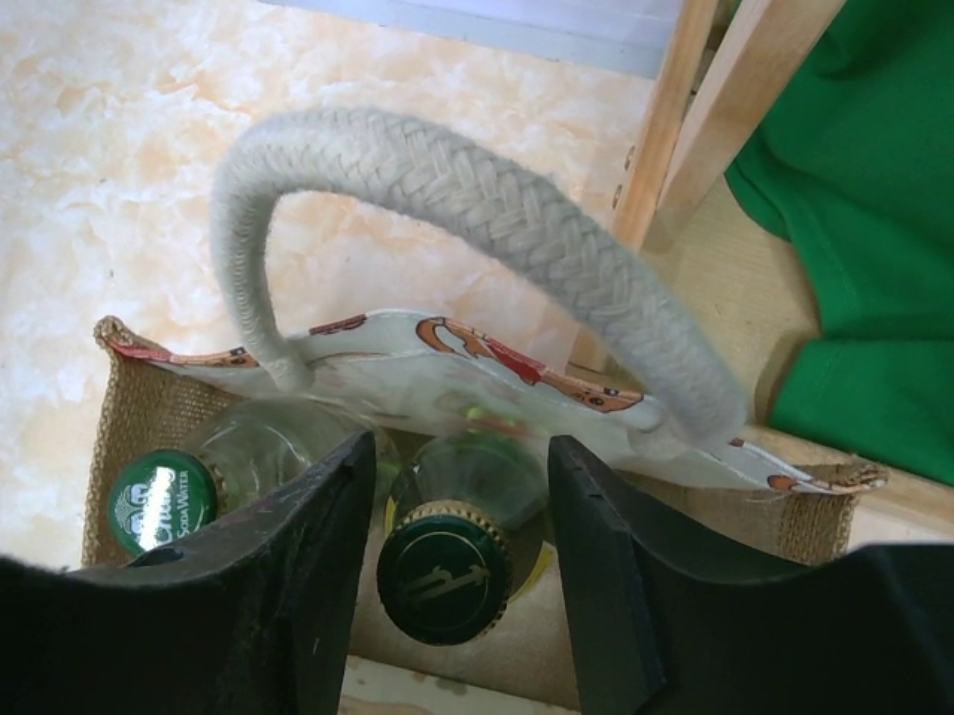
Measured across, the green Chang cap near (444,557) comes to 26 millimetres.
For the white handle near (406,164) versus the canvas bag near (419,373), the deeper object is the canvas bag.
